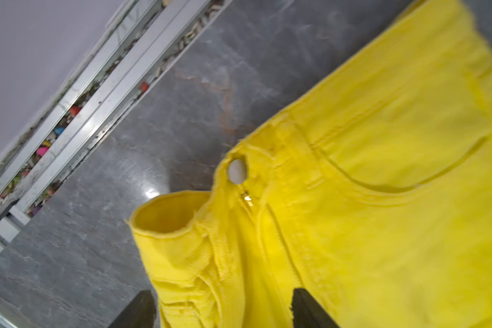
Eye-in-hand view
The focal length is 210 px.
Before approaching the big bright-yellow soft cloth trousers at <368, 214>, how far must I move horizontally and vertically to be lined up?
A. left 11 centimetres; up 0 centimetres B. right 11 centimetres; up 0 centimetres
B
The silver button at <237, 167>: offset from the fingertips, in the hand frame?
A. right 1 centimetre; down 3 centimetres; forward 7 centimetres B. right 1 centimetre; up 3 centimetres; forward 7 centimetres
B
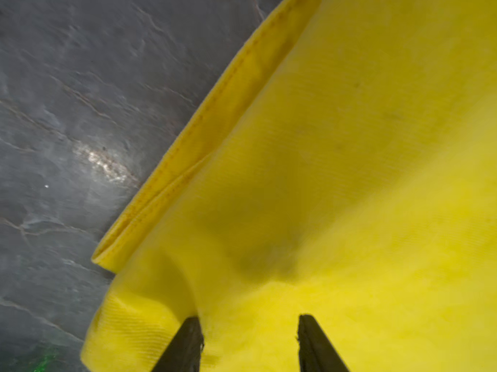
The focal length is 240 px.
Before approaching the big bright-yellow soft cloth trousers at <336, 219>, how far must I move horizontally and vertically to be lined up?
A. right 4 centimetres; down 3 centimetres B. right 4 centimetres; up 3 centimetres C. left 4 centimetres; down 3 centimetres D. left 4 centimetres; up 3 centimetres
B
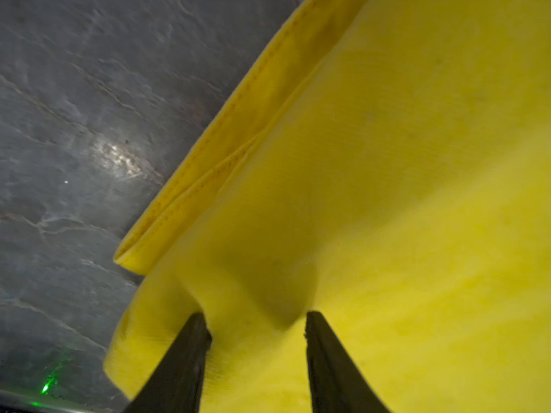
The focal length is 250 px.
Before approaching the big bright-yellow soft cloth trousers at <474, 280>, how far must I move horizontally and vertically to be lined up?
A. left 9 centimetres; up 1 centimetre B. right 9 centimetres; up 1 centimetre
B
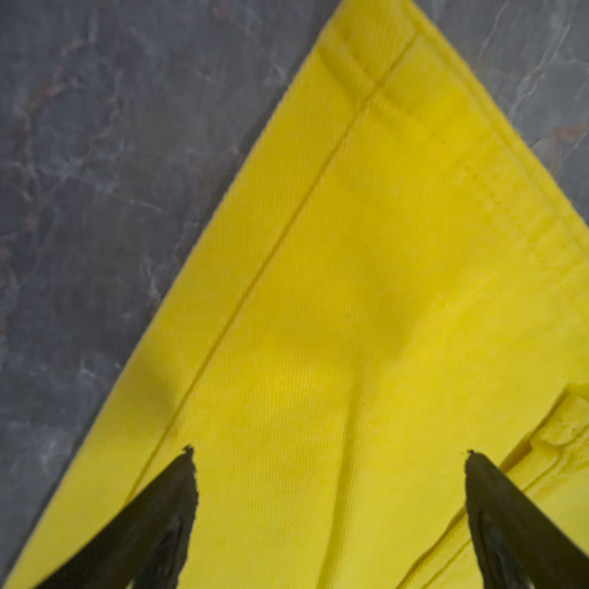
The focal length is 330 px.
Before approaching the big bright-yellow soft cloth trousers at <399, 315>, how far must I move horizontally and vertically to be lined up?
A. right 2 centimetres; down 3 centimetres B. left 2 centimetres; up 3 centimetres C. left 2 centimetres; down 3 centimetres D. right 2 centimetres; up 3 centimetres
D
